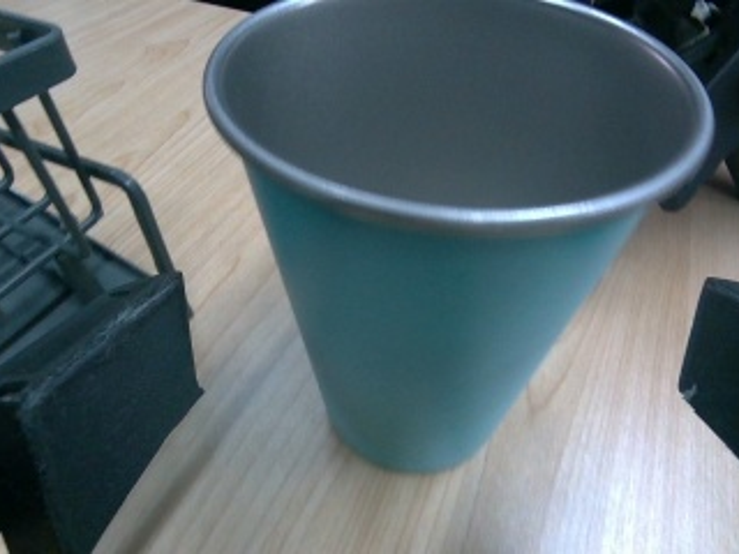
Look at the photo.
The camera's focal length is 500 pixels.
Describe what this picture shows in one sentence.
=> An empty teal metal cup with a silver rim stands on a light wooden surface between two dark gripper jaws, with a dark wire rack to the left.
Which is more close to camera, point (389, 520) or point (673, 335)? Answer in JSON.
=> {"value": "point (389, 520)"}
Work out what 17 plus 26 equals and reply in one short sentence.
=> 17 plus 26 equals 43.
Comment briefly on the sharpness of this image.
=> Slightly soft and blurry
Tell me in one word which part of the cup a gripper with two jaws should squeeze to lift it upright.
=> Sides
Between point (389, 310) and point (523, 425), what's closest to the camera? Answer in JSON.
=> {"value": "point (389, 310)"}
